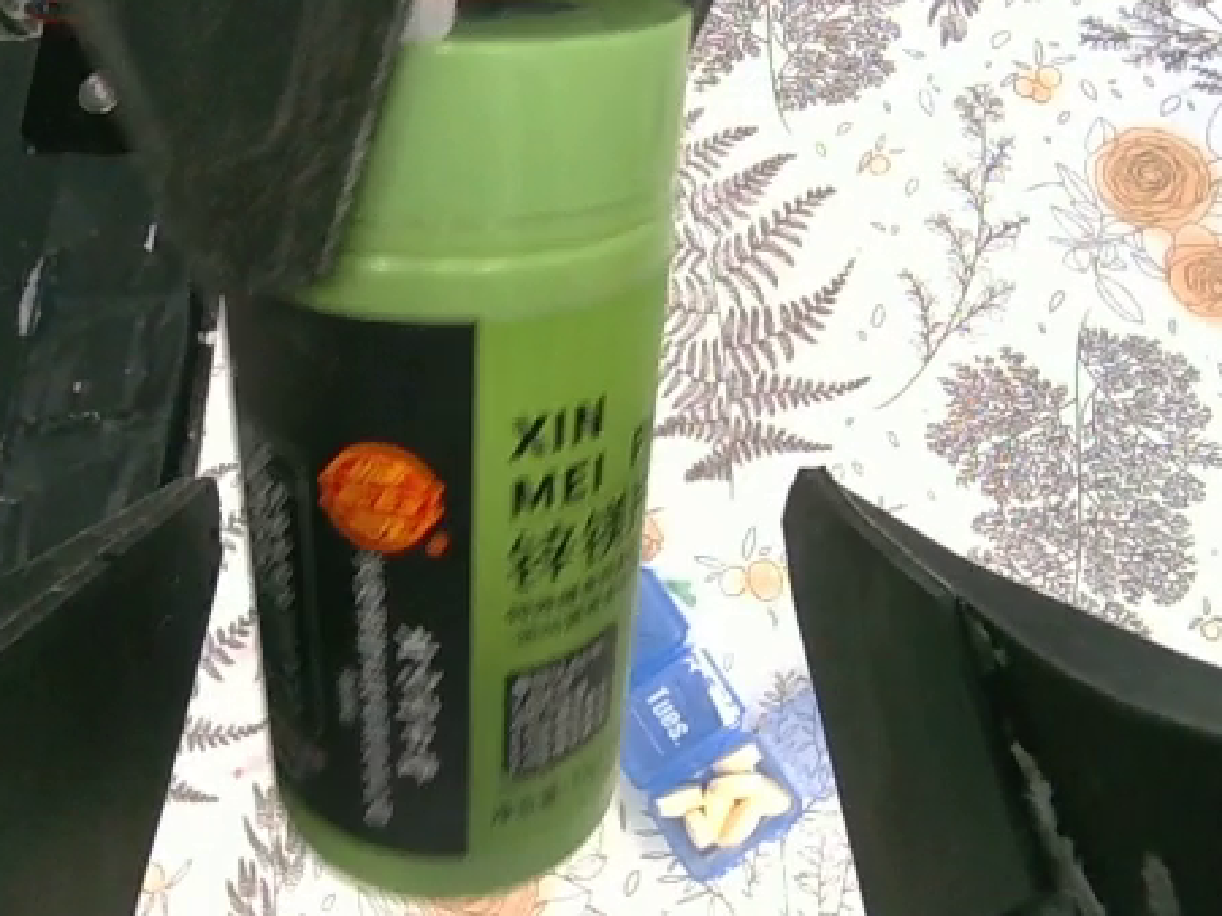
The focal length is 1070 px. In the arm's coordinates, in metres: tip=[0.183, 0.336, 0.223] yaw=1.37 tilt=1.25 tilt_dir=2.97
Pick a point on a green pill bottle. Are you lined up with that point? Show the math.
Green pill bottle: at (448, 402)
Spot straight below the gripper: (503, 503)
Error right in the image ≈ 0.001 m
Error up in the image ≈ -0.004 m
Image right, in the arm's axes = (cos(yaw), sin(yaw)) = (cos(1.37), sin(1.37)) = (0.199, 0.980)
Image up, in the arm's axes = (-sin(yaw), cos(yaw)) = (-0.980, 0.199)
Move = error right · image right + error up · image up = 0.001 · (0.199, 0.980) + (-0.004) · (-0.980, 0.199) = (0.004, 0.000) m
Target = tip + move = (0.183, 0.336) + (0.004, 0.000) = (0.187, 0.336) m
Distance to move = √(0.004² + 0.000²) = 0.004 m
Lined up (within 0.02 m)? 0.004 < 0.02, so yes
